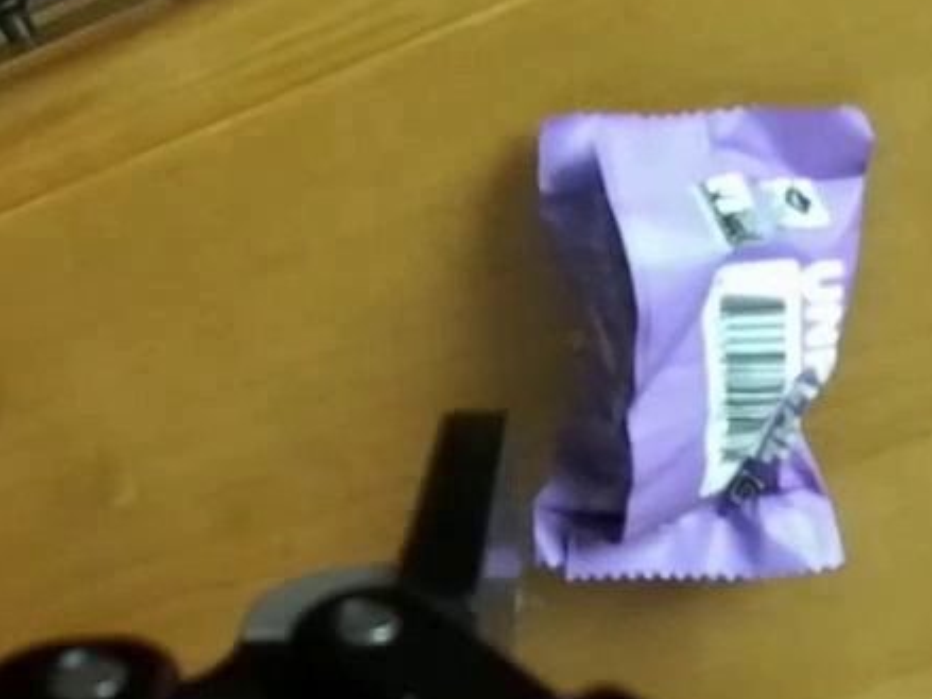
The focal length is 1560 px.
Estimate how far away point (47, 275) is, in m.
0.229
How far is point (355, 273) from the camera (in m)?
0.228
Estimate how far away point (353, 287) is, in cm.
22.9
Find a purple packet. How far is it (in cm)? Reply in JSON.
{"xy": [701, 205], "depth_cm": 19.8}
